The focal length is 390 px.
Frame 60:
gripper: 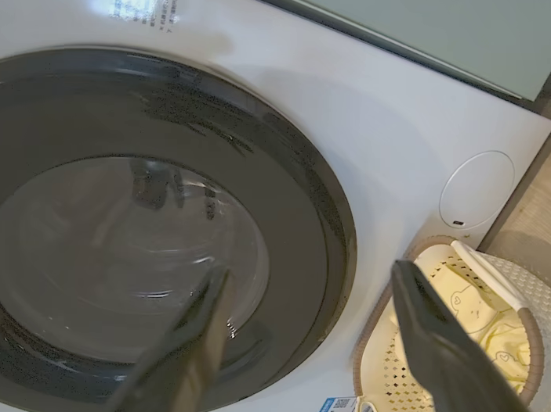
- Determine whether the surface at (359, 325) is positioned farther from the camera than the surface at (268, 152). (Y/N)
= Y.
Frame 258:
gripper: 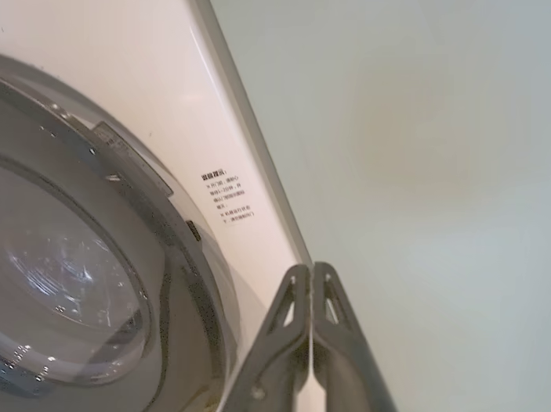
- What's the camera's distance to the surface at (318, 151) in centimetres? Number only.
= 27.7
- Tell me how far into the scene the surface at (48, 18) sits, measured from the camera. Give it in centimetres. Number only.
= 27.7
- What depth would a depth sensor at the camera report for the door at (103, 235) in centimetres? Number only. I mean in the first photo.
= 43.5
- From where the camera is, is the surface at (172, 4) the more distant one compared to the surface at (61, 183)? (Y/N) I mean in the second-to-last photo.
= N.
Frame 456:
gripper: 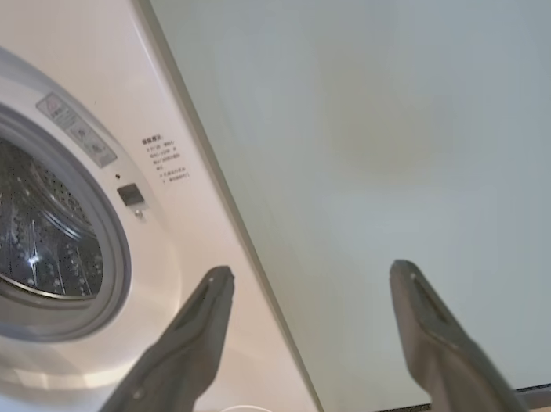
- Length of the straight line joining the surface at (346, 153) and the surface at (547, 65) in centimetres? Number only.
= 18.2
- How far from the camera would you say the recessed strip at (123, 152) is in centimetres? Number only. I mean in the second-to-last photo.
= 29.2
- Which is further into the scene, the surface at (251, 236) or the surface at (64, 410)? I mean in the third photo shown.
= surface at (64, 410)
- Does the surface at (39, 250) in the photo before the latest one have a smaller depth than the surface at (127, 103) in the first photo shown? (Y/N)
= N.
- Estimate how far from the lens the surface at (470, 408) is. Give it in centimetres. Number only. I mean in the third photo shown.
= 6.0
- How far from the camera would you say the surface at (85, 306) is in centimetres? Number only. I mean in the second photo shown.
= 44.3
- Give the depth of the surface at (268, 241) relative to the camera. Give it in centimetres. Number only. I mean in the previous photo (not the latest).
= 32.1
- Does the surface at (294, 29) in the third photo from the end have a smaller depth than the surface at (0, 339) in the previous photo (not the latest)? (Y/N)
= Y.
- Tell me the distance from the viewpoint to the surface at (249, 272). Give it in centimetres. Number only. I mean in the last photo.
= 42.2
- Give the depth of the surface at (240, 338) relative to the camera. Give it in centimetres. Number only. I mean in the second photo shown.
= 37.6
